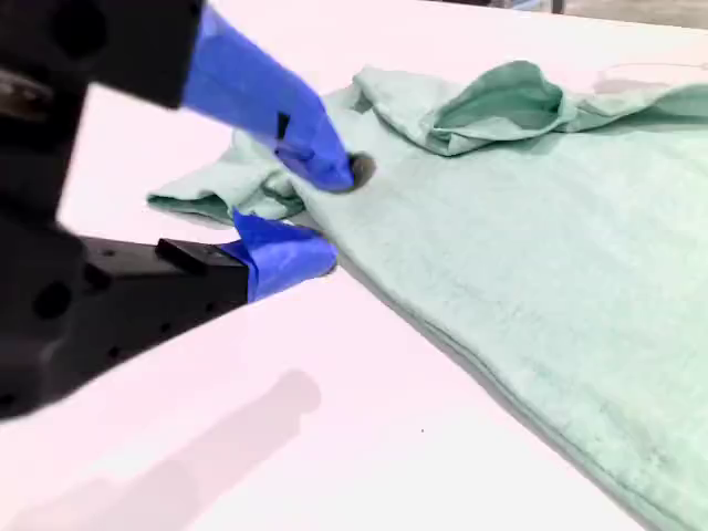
Camera-to-spot at pixel (541,316) range?
14.3 cm
For this image, determine the depth of the spot at pixel (596,283).
15.4 cm
how far away is the spot at pixel (386,241) from the camera in this shot
18.1 cm
Tell me which of the spot at pixel (165,514) and the spot at pixel (128,193) sits nearer to the lens.
the spot at pixel (165,514)
depth from camera for the spot at pixel (638,49)
38.2 cm
distance camera the spot at pixel (230,200)
19.9 cm
